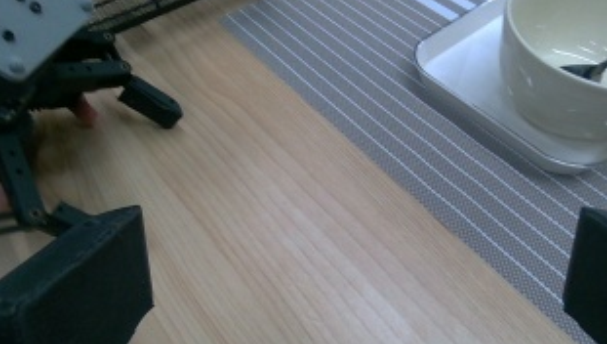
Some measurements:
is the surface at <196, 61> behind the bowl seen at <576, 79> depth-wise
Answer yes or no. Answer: Yes.
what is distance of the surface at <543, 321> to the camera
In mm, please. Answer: It's roughly 209 mm from the lens.
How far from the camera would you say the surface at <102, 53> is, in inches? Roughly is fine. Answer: 11 in, roughly.
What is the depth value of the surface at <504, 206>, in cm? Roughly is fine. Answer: About 25 cm.
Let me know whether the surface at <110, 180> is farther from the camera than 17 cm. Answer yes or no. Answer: Yes.
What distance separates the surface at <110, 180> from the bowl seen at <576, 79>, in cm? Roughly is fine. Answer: 28 cm or so.
